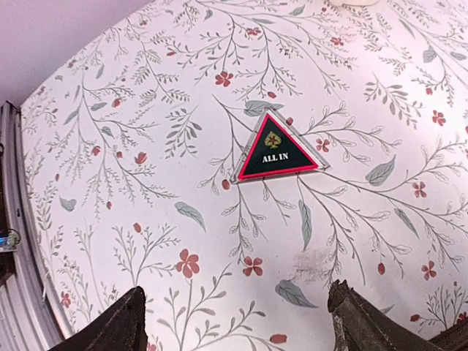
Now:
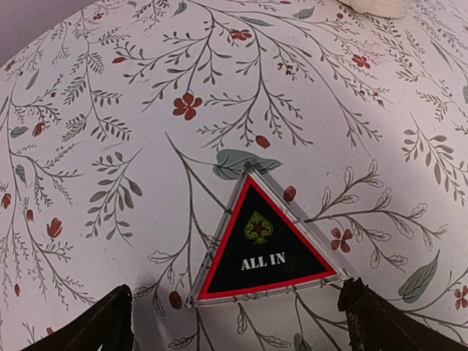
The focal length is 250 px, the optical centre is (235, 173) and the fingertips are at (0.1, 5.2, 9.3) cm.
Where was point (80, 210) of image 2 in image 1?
[159, 144]
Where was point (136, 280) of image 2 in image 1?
[200, 177]
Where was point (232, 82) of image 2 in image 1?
[250, 62]
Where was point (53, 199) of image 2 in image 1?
[137, 141]
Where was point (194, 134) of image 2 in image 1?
[231, 94]
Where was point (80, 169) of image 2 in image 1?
[156, 121]
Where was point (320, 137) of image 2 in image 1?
[307, 90]
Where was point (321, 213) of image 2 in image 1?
[308, 131]
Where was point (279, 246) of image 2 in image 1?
[284, 149]
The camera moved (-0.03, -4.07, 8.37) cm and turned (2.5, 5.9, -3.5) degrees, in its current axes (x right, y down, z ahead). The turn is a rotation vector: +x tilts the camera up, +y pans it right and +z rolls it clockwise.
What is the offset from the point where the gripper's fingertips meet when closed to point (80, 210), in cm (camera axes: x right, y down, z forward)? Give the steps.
Match in image 1: (159, 144)
Lens distortion: too large to triangulate
Depth by eye ≈ 11.6 cm
Right of the camera ≈ -8.4 cm
Down from the camera ≈ 2.0 cm
From the fingertips = (right, down, depth) − fingertips = (-8.4, 2.0, 11.6) − (0.1, 5.2, 9.3) = (-8.5, -3.2, 2.3) cm
Between the fingers? no
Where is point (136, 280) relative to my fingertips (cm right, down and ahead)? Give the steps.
Match in image 1: (200, 177)
Lens distortion: too large to triangulate
Depth by eye ≈ 10.2 cm
Right of the camera ≈ -4.6 cm
Down from the camera ≈ 4.9 cm
From the fingertips = (right, down, depth) − fingertips = (-4.6, 4.9, 10.2) − (0.1, 5.2, 9.3) = (-4.7, -0.3, 0.9) cm
Between the fingers? maybe
